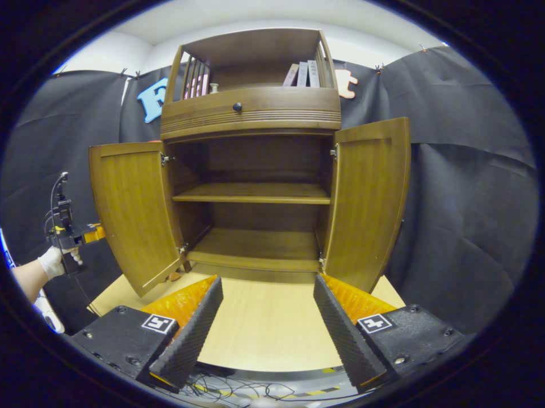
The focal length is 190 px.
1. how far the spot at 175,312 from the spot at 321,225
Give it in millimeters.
Straight line: 664 millimeters.
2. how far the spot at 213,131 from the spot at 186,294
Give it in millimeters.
Straight line: 481 millimeters.
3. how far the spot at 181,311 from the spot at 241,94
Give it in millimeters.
Straight line: 549 millimeters.
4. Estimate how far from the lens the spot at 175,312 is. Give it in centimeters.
Looks like 8.0 centimeters.
